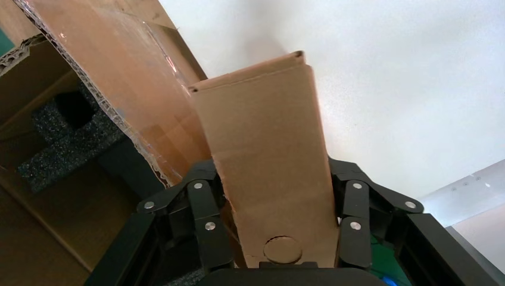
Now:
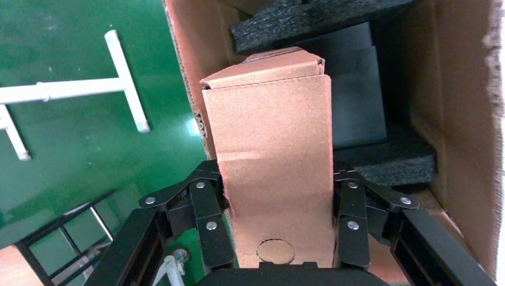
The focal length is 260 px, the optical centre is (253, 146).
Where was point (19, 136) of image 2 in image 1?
out of view
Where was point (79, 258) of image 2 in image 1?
out of view
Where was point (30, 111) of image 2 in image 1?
out of view
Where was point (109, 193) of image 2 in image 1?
out of view
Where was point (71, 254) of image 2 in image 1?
out of view
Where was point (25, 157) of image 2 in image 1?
out of view
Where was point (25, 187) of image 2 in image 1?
out of view
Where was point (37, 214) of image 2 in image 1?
out of view
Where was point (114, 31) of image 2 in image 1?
out of view
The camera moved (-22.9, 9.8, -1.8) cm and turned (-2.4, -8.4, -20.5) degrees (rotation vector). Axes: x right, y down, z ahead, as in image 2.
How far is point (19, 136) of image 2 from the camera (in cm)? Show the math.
Match in image 1: out of view, so can't triangulate
Estimated depth ~ 185.9 cm
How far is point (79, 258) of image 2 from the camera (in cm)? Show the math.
Match in image 1: out of view, so can't triangulate
Estimated depth ~ 170.5 cm
